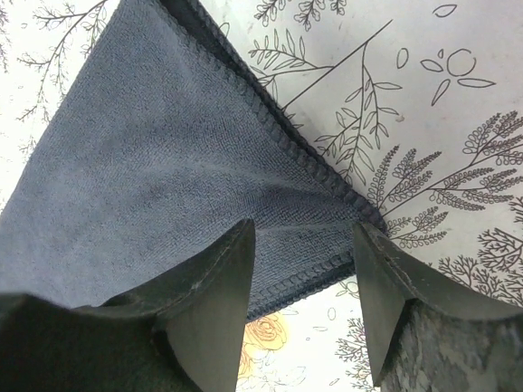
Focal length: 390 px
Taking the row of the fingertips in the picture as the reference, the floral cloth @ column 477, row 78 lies above it.
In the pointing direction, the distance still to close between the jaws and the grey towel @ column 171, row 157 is 3.8 cm.
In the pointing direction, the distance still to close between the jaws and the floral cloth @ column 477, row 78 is 1.7 cm.
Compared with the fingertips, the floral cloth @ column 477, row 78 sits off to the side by 5.2 cm to the right.
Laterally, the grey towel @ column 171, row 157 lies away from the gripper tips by 6.0 cm to the left.
